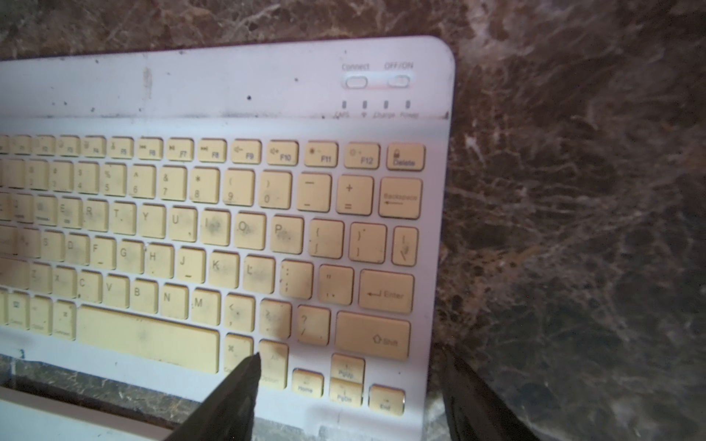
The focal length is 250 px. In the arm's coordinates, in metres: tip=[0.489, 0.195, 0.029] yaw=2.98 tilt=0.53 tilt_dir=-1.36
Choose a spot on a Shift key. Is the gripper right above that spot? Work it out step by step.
Shift key: pixel (366, 334)
Going straight down, the gripper lands at: (353, 362)
Error right in the image: about 0.005 m
Error up in the image: about 0.011 m
Image right, in the arm's axes = (cos(yaw), sin(yaw)) = (cos(2.98), sin(2.98)) = (-0.987, 0.161)
Image up, in the arm's axes = (-sin(yaw), cos(yaw)) = (-0.161, -0.987)
Move = error right * image right + error up * image up = 0.005 * (-0.987, 0.161) + 0.011 * (-0.161, -0.987) = (-0.007, -0.010) m
New position = tip + move = (0.489, 0.195) + (-0.007, -0.010) = (0.482, 0.185) m
Distance to move = sqrt((-0.007)^2 + (-0.010)^2) = 0.012 m
Lined up (within 0.02 m)? 0.012 < 0.02, so yes
